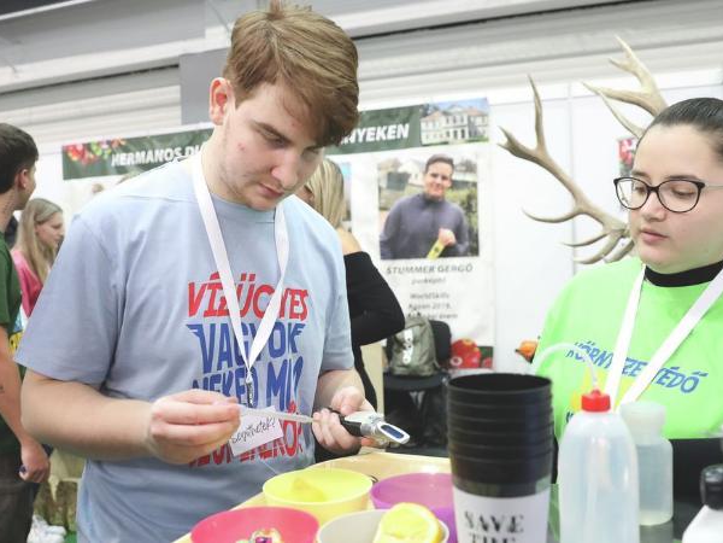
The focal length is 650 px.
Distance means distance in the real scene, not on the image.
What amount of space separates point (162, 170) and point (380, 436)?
633 mm

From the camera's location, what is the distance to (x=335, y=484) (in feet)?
3.25

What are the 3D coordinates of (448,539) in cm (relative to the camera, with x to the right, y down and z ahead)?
(10, 31, 76)

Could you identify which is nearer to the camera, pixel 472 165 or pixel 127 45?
pixel 472 165

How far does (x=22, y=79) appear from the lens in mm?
7331

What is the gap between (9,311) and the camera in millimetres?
2208

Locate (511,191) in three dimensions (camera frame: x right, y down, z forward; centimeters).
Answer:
(104, -55, 446)

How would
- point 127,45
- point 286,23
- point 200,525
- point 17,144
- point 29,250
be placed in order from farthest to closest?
1. point 127,45
2. point 29,250
3. point 17,144
4. point 286,23
5. point 200,525

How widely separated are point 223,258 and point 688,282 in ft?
3.05

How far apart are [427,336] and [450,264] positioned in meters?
0.52

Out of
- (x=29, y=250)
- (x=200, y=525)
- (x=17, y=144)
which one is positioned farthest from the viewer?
(x=29, y=250)

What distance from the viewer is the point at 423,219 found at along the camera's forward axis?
15.0 feet

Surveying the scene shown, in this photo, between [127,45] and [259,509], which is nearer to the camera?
[259,509]

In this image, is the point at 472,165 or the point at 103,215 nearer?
the point at 103,215

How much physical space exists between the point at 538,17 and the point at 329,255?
4.66 m

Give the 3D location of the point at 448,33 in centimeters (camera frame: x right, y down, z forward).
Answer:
(76, -205, 560)

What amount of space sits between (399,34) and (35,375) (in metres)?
5.26

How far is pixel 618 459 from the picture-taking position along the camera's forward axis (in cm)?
71

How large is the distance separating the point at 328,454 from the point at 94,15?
6380 millimetres

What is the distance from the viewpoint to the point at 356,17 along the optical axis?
579 cm

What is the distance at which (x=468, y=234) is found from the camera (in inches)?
177

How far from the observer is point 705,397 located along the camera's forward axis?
116cm

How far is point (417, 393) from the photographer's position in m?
4.85
